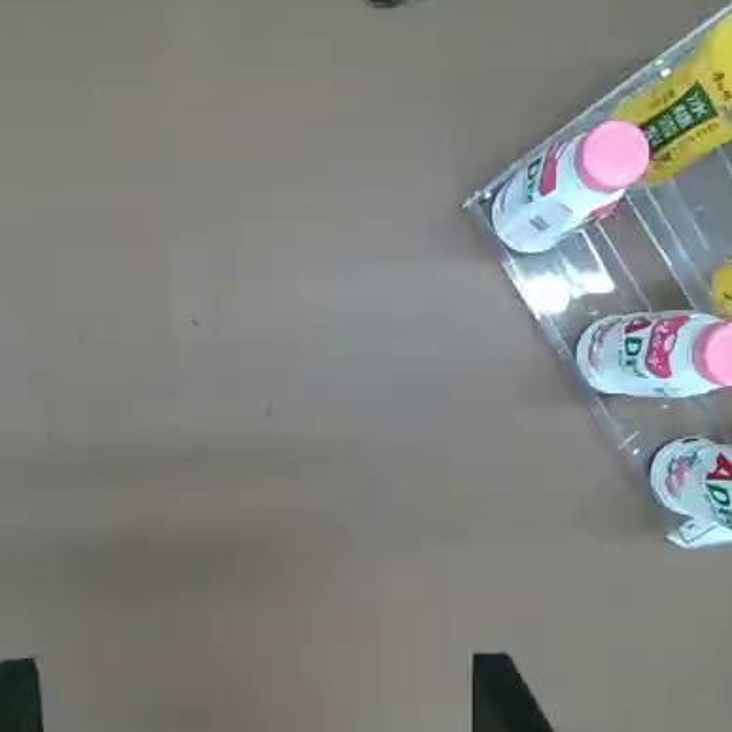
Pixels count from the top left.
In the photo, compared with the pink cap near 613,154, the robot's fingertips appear lower.
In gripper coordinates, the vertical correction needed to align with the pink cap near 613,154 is 17 cm up.
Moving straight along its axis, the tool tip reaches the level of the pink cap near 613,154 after 29 cm.
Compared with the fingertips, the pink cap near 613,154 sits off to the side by 19 cm right.
